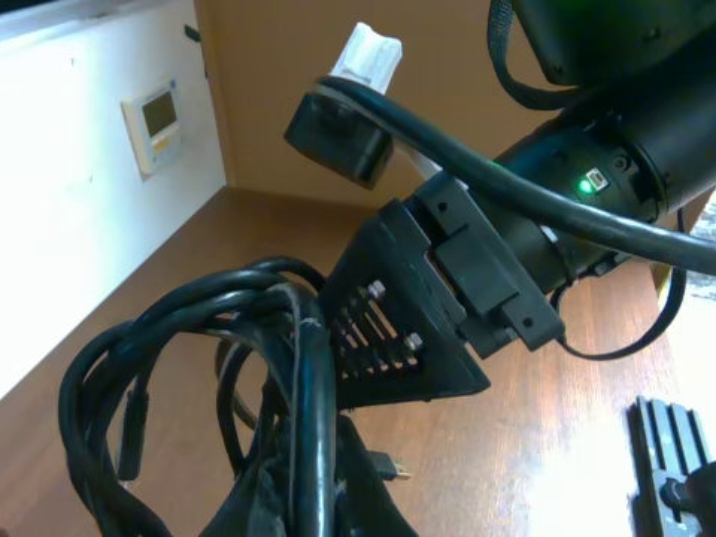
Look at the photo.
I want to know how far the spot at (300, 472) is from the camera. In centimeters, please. 6.9 cm
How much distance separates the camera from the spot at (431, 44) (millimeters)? 758 mm
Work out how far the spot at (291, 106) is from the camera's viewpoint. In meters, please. 0.895 m
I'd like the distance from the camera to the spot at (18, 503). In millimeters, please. 482 mm
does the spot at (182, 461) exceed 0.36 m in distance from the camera Yep
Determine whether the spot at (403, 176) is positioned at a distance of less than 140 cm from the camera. Yep
